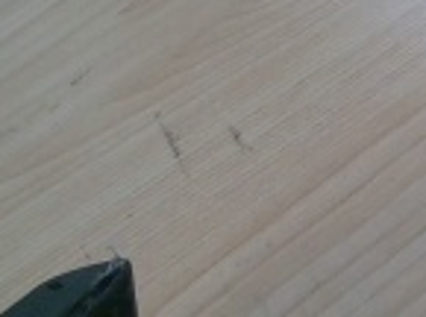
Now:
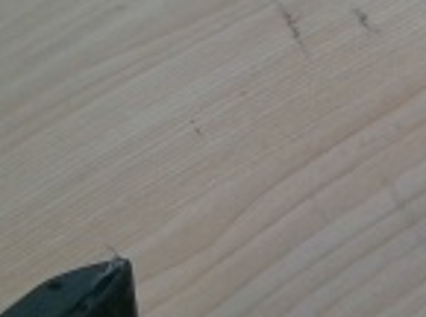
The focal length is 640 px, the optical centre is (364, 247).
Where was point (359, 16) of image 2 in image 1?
[234, 133]
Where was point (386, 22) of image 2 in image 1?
[258, 138]
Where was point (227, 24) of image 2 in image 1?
[113, 145]
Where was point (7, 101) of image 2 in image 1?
out of view
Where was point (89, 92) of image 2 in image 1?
out of view
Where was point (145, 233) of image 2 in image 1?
out of view
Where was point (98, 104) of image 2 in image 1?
out of view
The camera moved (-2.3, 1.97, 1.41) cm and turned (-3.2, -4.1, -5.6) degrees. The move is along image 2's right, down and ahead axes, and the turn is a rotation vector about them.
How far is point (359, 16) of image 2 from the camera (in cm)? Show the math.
Same point in image 1: (234, 133)
Lens distortion: small
With the camera's turn undone = (234, 133) rotated by (3.2, 4.1, 5.6) degrees = (293, 87)
Parallax in y = 87 - 16 = 71 px
Pixels from centre = 87 - 247 = -160 px
Depth = (focal length * move down - pixels from centre * move ahead) / parallax = (640 * 1.97 - (-160) * 1.41) / 71 = (1260.8 - (-225.6)) / 71 = 1486.4 / 71 = 20.9 cm
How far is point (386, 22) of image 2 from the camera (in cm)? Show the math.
Same point in image 1: (258, 138)
Lens distortion: small
With the camera's turn undone = (258, 138) rotated by (3.2, 4.1, 5.6) degrees = (316, 94)
Parallax in y = 94 - 22 = 72 px
Pixels from centre = 94 - 247 = -153 px
Depth = (focal length * move down - pixels from centre * move ahead) / parallax = (640 * 1.97 - (-153) * 1.41) / 72 = (1260.8 - (-215.73)) / 72 = 1476.53 / 72 = 20.5 cm
